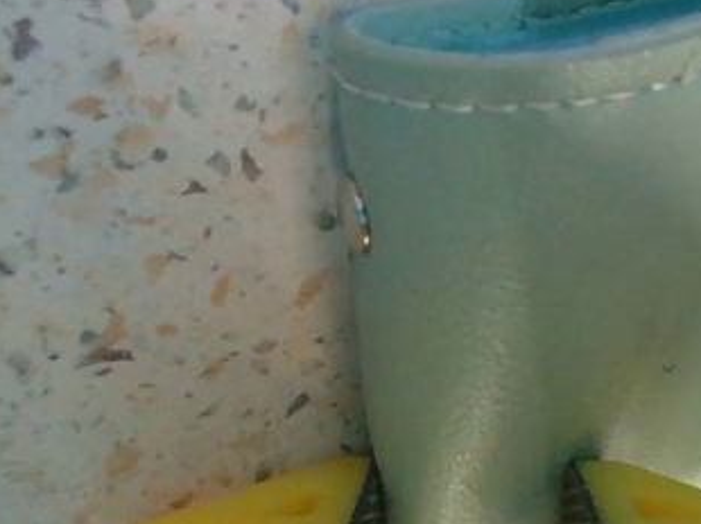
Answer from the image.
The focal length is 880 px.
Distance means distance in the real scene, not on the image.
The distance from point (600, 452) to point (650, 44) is 0.042 m.
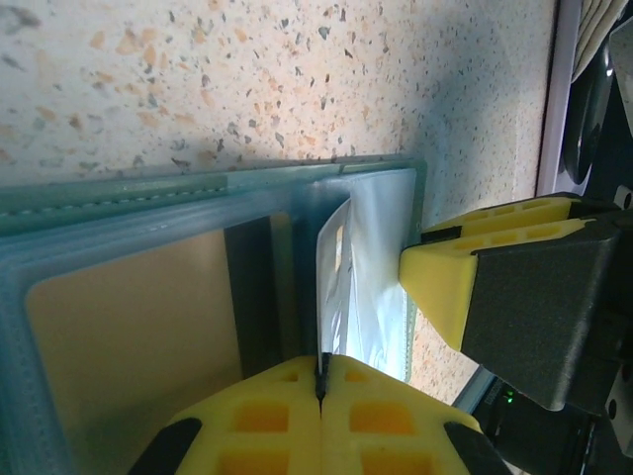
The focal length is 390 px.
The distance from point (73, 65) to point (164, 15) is 0.020 m.
